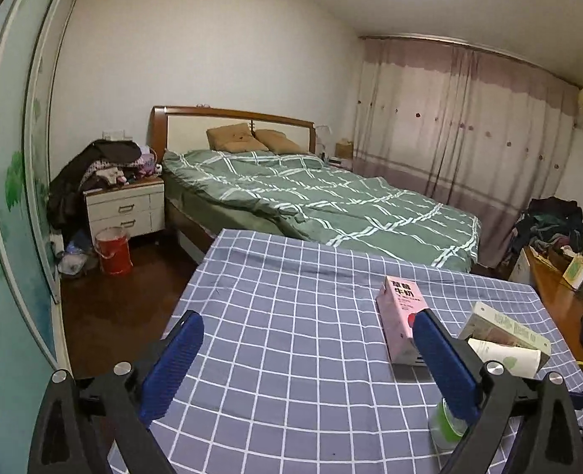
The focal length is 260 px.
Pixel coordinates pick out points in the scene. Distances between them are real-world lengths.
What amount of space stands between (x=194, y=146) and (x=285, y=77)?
128.7cm

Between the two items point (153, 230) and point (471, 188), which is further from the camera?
point (471, 188)

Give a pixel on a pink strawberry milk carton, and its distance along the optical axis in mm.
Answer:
(400, 319), 246 mm

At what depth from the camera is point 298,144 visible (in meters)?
2.87

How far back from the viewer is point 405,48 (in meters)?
2.47

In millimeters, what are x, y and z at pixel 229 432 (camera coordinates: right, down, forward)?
(-49, 146, 150)

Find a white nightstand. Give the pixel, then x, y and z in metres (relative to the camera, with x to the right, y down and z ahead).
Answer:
[125, 208], at (-1.115, -0.197, 1.468)

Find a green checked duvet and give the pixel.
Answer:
[329,201]

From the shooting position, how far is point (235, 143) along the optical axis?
6.719ft

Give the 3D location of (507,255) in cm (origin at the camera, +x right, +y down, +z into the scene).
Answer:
(233.5, 18.9, 208.0)

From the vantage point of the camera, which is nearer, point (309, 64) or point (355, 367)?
point (355, 367)

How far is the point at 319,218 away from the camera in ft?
3.70

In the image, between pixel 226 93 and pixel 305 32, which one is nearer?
pixel 226 93

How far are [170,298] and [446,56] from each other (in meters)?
3.71

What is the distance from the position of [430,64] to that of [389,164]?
4.846 ft

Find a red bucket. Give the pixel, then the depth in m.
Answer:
[114, 250], 1.290 m

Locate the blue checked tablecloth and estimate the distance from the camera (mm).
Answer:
(291,344), 249 mm

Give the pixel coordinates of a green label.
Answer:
(448,426)

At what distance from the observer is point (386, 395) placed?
0.20 m

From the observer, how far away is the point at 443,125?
2460 mm

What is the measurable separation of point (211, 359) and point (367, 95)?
3.63 meters

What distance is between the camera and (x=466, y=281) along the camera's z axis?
0.38m

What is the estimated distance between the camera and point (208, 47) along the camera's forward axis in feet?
5.69
